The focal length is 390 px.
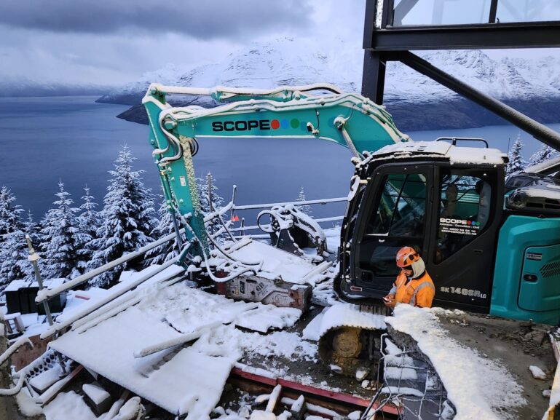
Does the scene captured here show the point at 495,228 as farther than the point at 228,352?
No

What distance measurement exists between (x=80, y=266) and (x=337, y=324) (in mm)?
23819

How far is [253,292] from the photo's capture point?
21.1 ft

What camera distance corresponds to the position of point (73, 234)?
24699 millimetres

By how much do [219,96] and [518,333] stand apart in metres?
5.32

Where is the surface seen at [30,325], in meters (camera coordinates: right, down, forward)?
(-6.35, 2.95, 10.29)

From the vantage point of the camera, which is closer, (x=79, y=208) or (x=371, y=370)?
(x=371, y=370)

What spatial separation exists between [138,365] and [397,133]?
15.2 feet

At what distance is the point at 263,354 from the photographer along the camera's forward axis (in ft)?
16.9

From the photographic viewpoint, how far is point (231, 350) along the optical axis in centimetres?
522

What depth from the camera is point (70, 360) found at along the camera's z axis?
5.18 meters

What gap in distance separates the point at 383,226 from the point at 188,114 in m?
3.75

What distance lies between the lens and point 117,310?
5.92 m

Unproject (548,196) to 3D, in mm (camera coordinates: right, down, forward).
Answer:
(2789, -143, 3946)

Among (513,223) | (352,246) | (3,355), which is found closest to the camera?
(3,355)

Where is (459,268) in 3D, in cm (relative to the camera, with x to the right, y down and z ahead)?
(200, 65, 426)

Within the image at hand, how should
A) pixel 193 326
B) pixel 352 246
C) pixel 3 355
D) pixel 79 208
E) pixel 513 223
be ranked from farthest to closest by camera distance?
pixel 79 208 → pixel 193 326 → pixel 352 246 → pixel 513 223 → pixel 3 355

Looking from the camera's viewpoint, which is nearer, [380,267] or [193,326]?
[380,267]

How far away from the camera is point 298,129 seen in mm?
6130

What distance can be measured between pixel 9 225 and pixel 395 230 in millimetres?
31034

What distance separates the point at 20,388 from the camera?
9.37 ft

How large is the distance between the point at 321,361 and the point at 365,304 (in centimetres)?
91

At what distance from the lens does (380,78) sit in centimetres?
851
